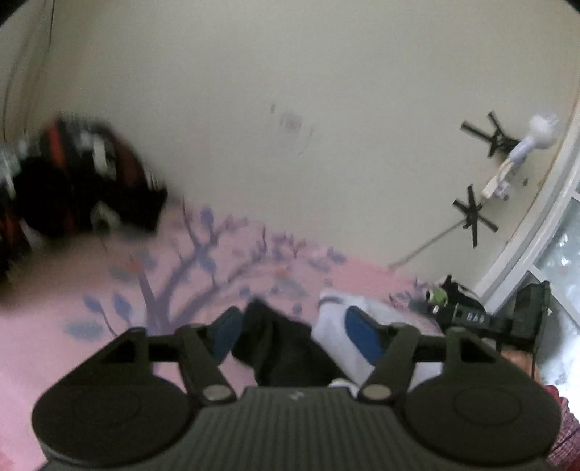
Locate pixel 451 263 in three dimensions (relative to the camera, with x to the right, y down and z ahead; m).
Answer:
(0.435, 0.054, 0.656)

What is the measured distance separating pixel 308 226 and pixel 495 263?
64.0cm

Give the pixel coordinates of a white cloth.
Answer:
[335,322]

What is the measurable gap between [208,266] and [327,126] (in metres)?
0.303

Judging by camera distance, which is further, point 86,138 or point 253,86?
point 253,86

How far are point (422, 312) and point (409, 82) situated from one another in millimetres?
506

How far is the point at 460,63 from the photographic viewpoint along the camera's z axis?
37.5cm

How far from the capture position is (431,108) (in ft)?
1.408

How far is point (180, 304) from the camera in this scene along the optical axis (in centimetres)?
30.4

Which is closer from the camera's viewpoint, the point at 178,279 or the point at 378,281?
the point at 178,279

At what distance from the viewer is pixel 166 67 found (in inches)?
13.06

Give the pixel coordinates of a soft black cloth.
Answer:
(279, 348)

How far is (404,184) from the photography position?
1.681ft

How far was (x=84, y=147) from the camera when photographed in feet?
0.892

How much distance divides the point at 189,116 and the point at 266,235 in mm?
268

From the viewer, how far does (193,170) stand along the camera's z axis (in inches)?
17.26

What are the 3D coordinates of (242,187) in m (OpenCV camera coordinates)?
(-0.092, -0.100, 0.471)

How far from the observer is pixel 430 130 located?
0.455 m

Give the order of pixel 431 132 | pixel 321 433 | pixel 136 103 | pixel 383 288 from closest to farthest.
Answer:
pixel 321 433, pixel 136 103, pixel 431 132, pixel 383 288
